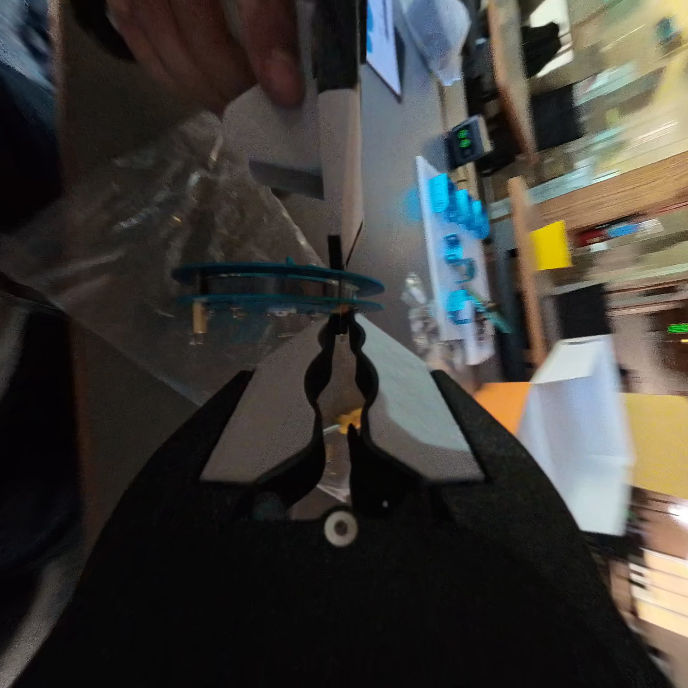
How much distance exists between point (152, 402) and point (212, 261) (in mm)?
103

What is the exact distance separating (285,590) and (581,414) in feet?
3.187

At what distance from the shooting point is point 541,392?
0.591 m

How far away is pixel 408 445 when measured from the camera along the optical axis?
71 mm

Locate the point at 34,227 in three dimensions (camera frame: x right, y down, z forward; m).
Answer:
(-0.152, -0.057, 0.142)

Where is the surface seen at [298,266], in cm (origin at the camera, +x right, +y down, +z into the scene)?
(-1.8, -3.1, 11.5)

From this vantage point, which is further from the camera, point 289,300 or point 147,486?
point 289,300

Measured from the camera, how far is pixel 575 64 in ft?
11.214

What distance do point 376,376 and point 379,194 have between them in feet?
1.202

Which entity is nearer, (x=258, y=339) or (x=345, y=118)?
(x=345, y=118)

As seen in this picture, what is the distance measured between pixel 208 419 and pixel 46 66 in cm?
116.9

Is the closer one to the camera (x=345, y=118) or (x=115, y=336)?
(x=345, y=118)

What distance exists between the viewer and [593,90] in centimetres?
333.5

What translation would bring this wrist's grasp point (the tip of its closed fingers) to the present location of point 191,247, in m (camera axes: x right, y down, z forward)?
(-0.104, -0.051, 0.046)

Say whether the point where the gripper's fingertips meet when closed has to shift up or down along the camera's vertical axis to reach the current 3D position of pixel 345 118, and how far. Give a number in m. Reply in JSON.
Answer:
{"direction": "up", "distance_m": 0.070}

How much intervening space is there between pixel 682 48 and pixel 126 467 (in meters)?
5.441

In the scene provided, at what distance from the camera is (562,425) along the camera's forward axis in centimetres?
66.0

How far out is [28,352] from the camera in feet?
0.729

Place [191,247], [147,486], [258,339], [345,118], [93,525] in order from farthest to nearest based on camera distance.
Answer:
[258,339]
[191,247]
[93,525]
[345,118]
[147,486]

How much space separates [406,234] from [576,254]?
4698 mm

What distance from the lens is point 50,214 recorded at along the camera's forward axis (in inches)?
5.77

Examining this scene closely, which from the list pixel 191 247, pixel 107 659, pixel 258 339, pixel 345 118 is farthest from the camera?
pixel 258 339

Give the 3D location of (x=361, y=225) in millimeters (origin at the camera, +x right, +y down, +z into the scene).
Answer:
(8, -56, 137)

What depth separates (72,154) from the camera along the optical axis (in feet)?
0.513

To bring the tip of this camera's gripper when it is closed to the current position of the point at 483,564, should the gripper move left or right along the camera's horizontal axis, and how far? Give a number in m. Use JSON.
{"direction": "right", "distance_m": 0.024}

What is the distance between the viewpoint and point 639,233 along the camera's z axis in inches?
79.13

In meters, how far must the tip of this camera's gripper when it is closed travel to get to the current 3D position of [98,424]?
0.143
